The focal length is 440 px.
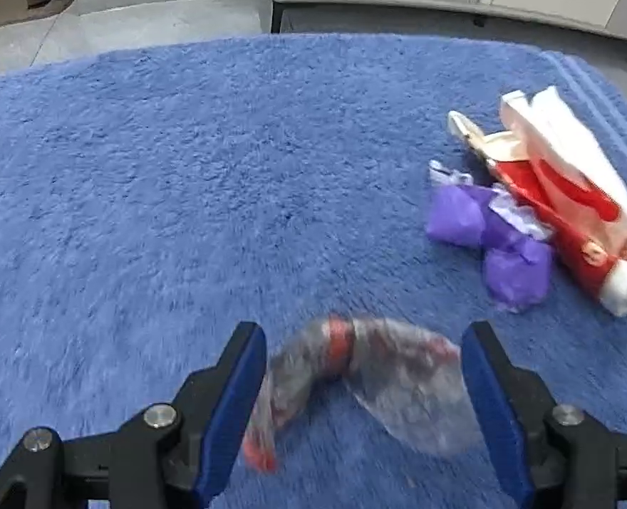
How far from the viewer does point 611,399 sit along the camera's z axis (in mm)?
160

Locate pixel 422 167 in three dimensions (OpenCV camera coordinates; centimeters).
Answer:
(5.8, -4.6, 22.4)

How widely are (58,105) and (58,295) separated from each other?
131 mm

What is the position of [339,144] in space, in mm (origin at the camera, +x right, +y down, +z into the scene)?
(13, -58, 227)

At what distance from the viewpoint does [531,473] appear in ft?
0.215

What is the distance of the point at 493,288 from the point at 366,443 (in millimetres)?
86

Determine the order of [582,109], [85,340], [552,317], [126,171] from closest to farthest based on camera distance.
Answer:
[85,340], [552,317], [126,171], [582,109]

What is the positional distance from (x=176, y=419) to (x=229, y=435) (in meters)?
0.013

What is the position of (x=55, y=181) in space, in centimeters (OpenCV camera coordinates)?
(-13.6, -3.5, 19.8)

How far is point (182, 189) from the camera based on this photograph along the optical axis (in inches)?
7.99

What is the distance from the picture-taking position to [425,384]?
0.150 metres

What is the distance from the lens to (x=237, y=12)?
114.7 cm

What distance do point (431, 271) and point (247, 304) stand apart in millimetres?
81

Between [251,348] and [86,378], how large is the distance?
3.53 inches

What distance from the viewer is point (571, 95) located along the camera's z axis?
0.282 metres

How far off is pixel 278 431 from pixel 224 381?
0.067 metres

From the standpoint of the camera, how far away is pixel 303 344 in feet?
0.505

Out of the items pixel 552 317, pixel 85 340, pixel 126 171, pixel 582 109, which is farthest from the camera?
pixel 582 109

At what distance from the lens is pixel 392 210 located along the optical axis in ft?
0.677

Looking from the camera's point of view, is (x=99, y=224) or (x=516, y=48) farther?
(x=516, y=48)

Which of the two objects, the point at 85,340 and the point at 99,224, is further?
the point at 99,224

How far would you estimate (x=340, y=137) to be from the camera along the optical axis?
23.0cm
